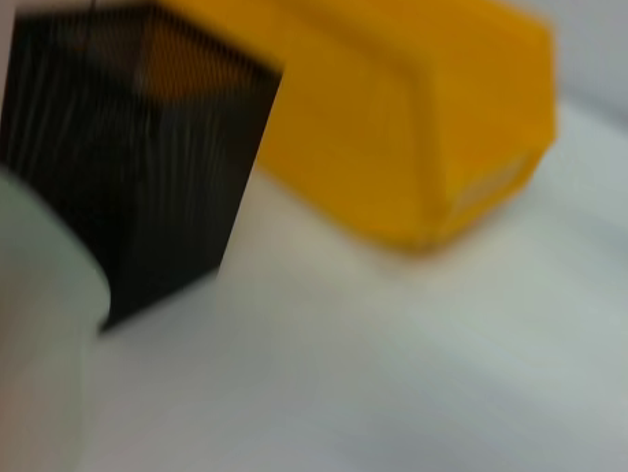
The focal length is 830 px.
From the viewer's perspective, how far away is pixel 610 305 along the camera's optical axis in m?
0.44

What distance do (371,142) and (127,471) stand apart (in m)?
0.20

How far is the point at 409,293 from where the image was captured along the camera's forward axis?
0.40 metres

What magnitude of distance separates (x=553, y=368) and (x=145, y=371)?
0.612 ft

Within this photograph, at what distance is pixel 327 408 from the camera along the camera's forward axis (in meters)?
0.32

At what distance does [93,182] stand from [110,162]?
0.01m

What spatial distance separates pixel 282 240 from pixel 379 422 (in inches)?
4.31

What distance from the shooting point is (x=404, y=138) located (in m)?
0.40

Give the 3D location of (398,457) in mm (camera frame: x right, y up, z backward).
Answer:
(32, -83, -314)

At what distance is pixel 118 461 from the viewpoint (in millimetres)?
279

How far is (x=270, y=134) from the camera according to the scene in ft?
1.47

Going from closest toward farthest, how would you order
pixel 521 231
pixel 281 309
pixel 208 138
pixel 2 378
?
pixel 2 378, pixel 208 138, pixel 281 309, pixel 521 231

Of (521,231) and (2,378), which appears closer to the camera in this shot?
(2,378)

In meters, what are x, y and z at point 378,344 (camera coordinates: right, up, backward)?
(0.028, -0.047, -0.361)

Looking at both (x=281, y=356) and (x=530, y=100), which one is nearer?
(x=281, y=356)

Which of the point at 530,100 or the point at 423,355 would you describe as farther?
the point at 530,100

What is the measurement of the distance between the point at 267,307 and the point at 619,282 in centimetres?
21.6

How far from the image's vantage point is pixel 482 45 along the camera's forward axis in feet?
1.62

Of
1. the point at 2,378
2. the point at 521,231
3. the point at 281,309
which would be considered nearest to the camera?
the point at 2,378

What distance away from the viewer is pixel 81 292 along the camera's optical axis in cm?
27.0

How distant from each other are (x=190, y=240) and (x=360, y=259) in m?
0.10

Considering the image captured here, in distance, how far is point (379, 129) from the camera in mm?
401

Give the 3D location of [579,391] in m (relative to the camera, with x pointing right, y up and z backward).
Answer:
(0.120, -0.070, -0.375)
